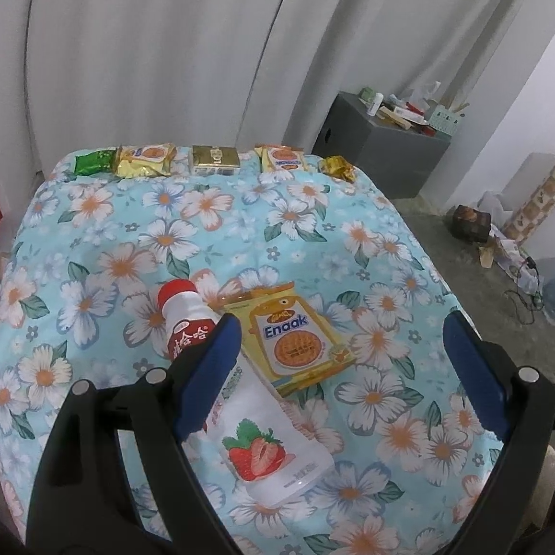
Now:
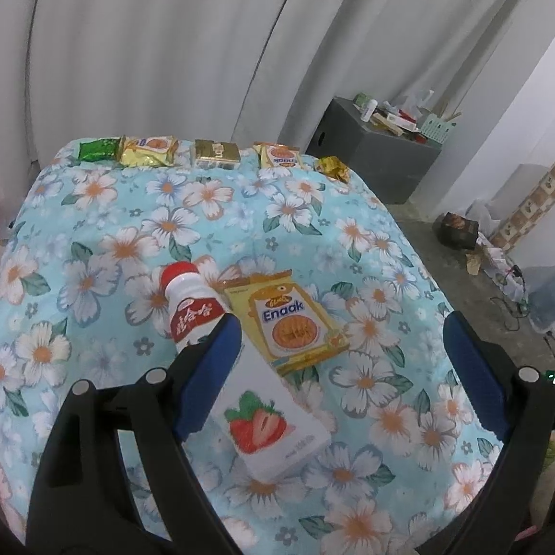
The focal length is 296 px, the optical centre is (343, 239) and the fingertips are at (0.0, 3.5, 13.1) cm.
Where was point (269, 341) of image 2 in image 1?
[271, 359]
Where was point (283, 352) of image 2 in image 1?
[286, 370]
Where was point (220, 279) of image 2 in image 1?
[219, 294]
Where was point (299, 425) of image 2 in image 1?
[299, 453]
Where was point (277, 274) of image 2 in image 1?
[280, 286]
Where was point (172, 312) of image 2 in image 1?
[169, 333]
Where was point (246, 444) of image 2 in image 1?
[246, 471]
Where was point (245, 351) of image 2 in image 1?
[243, 373]
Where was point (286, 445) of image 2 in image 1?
[286, 474]
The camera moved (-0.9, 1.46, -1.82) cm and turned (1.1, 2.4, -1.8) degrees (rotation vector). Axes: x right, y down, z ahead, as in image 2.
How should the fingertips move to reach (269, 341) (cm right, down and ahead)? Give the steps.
Same point in image 1: (271, 359)
Lens distortion: too large to triangulate
Depth ≈ 25.1 cm
Right of the camera ≈ -6.7 cm
Down from the camera ≈ 9.3 cm
Offset = (right, down, depth) - fingertips = (-6.7, 9.3, 25.1) - (0.0, 3.5, 13.1) = (-6.7, 5.8, 12.0) cm
Between the fingers? no
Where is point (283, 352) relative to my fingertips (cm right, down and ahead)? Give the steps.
Same point in image 1: (286, 370)
Lens distortion: too large to triangulate
Depth ≈ 24.7 cm
Right of the camera ≈ -5.3 cm
Down from the camera ≈ 10.1 cm
Offset = (right, down, depth) - fingertips = (-5.3, 10.1, 24.7) - (0.0, 3.5, 13.1) = (-5.3, 6.6, 11.6) cm
Between the fingers? no
